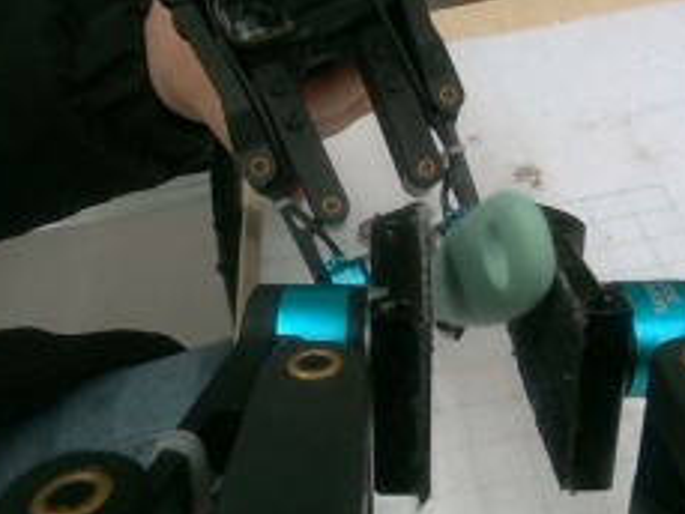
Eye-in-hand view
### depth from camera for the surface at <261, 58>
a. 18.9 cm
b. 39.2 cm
a

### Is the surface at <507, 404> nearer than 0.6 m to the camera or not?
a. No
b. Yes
b

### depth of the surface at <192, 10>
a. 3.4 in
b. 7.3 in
b

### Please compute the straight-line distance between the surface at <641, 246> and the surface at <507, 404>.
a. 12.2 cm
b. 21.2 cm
a

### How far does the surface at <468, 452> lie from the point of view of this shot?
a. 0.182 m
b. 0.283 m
b

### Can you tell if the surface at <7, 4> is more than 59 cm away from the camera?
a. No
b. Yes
a

